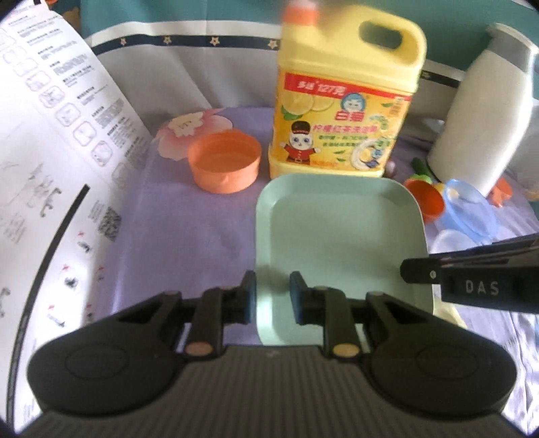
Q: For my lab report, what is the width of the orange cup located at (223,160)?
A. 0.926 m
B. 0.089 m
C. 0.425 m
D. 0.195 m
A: B
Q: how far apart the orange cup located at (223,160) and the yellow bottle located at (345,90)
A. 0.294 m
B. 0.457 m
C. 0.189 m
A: C
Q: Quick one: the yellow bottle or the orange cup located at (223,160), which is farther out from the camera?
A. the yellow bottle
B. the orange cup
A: B
